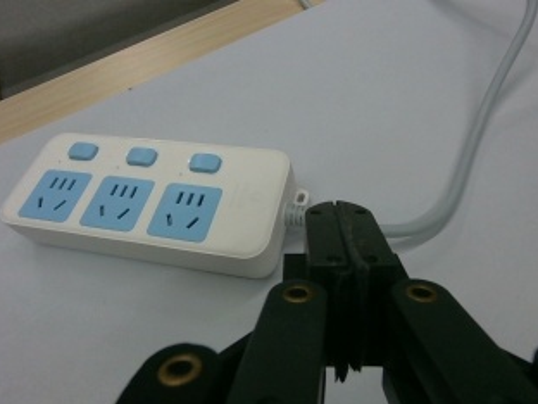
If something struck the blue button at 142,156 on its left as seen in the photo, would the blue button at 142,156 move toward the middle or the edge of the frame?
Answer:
The middle.
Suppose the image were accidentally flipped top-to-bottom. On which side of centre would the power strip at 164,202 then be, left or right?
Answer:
Left.
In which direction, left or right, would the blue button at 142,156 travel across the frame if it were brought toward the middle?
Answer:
Right.
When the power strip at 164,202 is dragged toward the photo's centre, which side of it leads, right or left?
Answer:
Right.
